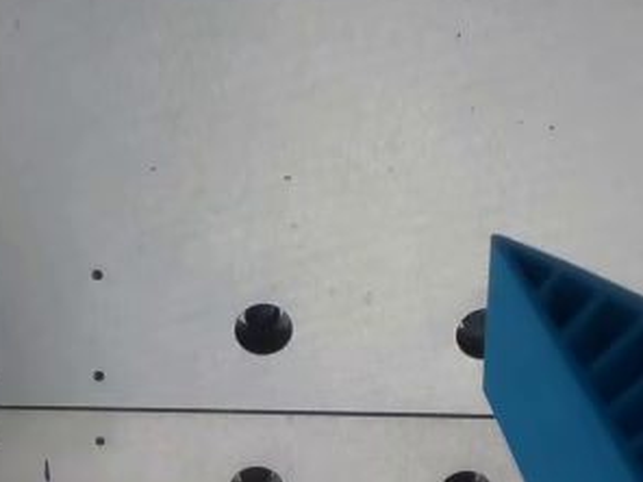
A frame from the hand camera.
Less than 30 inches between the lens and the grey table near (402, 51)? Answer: yes
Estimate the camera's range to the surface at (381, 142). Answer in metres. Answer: 0.389
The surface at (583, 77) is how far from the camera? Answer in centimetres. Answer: 38.5
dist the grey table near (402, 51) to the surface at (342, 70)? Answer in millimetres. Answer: 18
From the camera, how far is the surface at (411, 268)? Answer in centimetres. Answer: 40.7
